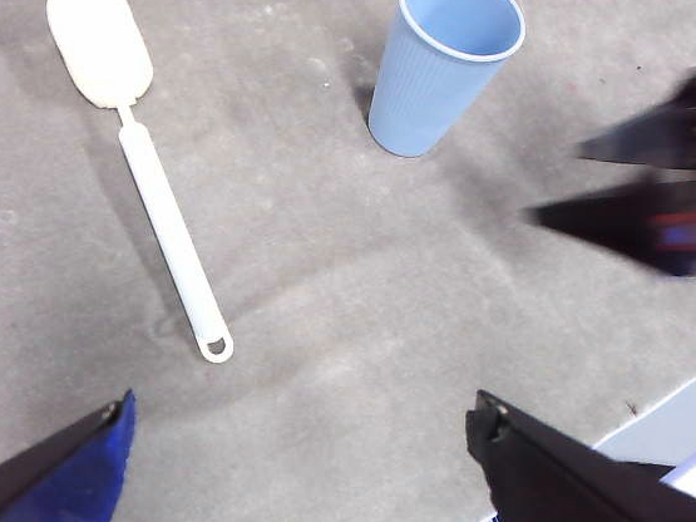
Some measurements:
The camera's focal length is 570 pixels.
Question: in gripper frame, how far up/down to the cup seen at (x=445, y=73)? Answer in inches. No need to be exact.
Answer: up by 3 inches

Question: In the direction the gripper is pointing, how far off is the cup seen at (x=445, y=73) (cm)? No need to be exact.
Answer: 26 centimeters

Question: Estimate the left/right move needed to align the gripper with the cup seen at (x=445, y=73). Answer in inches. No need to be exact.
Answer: right by 3 inches

